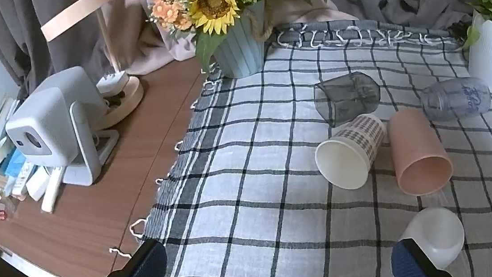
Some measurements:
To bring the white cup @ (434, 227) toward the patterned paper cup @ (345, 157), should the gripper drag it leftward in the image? yes
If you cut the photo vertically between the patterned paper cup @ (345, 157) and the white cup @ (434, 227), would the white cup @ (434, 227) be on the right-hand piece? yes
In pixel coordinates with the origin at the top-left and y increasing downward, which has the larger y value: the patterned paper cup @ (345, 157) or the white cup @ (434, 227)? the white cup
